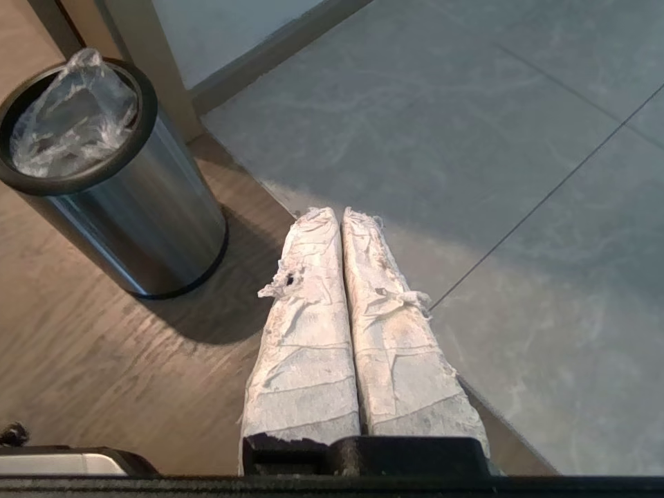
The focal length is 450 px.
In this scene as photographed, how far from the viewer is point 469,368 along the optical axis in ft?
2.341

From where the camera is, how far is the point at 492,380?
0.706 m

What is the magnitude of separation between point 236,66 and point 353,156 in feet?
1.031

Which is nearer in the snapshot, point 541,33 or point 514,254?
point 514,254

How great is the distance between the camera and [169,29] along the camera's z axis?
2.445 ft

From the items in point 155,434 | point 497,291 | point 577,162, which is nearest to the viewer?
point 155,434

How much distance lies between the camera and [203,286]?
76.9 centimetres

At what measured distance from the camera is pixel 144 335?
73.0 cm

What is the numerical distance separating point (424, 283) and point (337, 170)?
0.277 metres

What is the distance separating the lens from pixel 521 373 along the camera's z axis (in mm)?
712

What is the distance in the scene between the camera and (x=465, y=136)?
0.910 metres

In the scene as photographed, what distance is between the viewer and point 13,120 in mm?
521

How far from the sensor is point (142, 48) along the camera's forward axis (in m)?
0.678

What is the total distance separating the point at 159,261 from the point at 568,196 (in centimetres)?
73.0

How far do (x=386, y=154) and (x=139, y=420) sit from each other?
64.7cm

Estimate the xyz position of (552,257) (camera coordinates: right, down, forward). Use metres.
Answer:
(0.379, 0.015, 0.797)

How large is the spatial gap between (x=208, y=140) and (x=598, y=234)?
0.756 metres

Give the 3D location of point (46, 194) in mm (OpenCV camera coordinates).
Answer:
(-313, -60, 467)

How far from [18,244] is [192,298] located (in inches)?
14.51

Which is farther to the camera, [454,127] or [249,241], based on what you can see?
[454,127]

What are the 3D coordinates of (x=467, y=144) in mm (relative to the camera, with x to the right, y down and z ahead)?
(264, -205, 901)

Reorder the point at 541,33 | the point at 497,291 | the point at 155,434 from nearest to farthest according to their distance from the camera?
the point at 155,434 < the point at 497,291 < the point at 541,33
